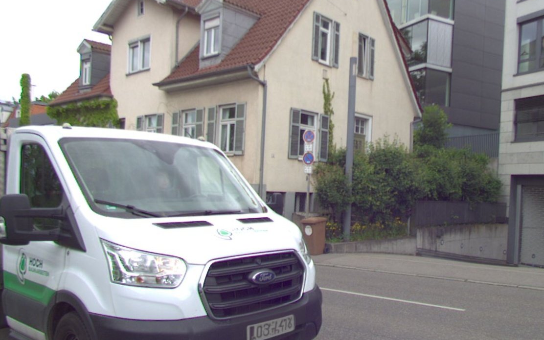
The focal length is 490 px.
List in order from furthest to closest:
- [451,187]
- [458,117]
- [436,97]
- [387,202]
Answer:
[436,97]
[458,117]
[451,187]
[387,202]

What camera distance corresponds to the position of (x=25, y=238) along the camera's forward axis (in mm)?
4184

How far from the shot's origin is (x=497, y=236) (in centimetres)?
2189

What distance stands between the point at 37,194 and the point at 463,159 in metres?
19.2

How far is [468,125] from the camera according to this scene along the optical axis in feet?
111

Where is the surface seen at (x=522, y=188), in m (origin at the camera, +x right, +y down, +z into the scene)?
(11.97, 0.84, 22.39)

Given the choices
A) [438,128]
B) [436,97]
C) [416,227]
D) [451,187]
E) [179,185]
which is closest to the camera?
[179,185]

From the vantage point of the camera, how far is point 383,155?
16489mm

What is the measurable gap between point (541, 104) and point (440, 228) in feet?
26.1

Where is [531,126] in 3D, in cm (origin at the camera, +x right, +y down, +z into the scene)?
(1293, -209, 2340)

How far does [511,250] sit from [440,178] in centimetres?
664

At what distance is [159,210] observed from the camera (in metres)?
4.82

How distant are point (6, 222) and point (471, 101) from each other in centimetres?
3416

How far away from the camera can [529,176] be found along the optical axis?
71.8 ft

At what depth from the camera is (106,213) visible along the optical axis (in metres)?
4.50

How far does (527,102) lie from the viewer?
71.5 feet

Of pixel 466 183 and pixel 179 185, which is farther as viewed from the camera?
pixel 466 183

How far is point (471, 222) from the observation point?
2124 cm

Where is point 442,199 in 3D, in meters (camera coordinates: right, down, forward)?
(7.18, 1.23, 20.00)

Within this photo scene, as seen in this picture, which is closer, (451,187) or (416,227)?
(416,227)

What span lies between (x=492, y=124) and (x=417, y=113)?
13890 mm

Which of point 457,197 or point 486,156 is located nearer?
point 457,197

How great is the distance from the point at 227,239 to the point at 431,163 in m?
16.4
